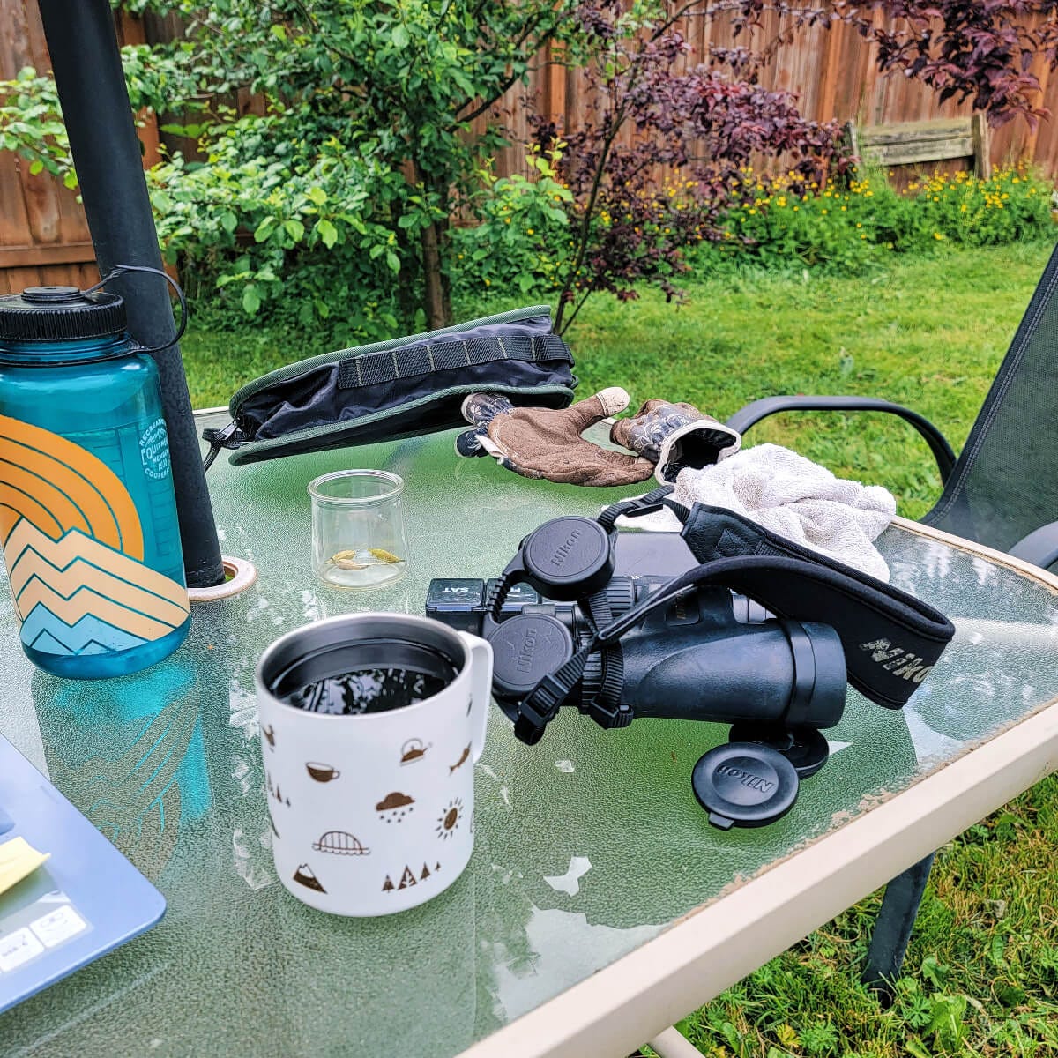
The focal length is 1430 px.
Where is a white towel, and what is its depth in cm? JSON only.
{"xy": [789, 503], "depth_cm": 84.0}
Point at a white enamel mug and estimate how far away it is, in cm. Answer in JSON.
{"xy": [374, 763], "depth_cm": 51.3}
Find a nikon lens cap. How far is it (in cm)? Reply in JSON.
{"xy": [744, 785], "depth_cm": 60.0}
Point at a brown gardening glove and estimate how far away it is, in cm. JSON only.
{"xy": [551, 439], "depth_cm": 98.9}
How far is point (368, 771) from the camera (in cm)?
51.3
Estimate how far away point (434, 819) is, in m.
0.534
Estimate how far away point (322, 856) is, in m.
0.533
